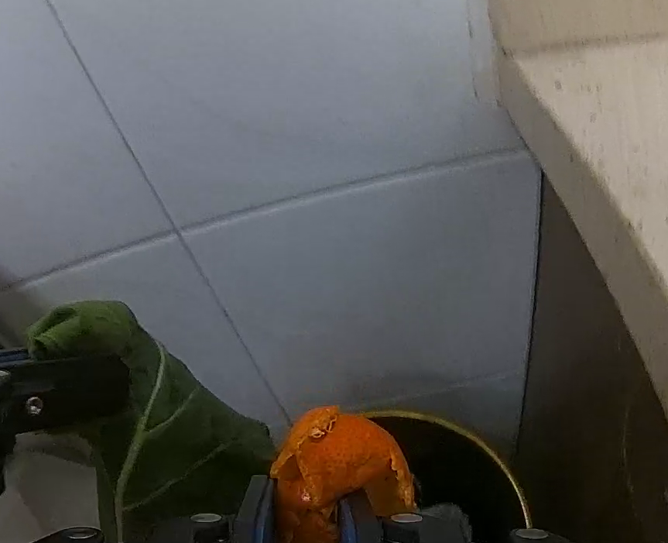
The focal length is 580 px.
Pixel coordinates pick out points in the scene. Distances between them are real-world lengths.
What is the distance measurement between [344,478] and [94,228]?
272mm

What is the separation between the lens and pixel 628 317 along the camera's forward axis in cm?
19.9

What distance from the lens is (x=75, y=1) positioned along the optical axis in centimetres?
23.6

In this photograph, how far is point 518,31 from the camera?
263 mm

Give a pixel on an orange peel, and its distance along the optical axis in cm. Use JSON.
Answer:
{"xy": [342, 455], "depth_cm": 12.4}

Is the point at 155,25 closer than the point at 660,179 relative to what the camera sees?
No

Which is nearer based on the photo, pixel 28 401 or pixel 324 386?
pixel 28 401

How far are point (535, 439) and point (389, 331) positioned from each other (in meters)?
0.194

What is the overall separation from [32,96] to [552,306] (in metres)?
0.348

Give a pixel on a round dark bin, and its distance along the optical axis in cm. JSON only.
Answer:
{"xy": [496, 468], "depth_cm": 39.9}

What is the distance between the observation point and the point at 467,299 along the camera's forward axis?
42.5 cm

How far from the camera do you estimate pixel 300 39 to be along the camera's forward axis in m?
0.273

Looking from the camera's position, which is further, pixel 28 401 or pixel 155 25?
pixel 155 25

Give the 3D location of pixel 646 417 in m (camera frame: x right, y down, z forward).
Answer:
(0.149, 0.063, 0.239)

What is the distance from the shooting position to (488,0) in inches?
10.34

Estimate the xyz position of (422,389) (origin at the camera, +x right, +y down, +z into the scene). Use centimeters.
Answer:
(7.9, 10.4, 50.6)

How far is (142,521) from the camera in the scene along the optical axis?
15.5 centimetres

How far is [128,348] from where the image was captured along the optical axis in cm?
16.5

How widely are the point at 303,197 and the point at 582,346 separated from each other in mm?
192
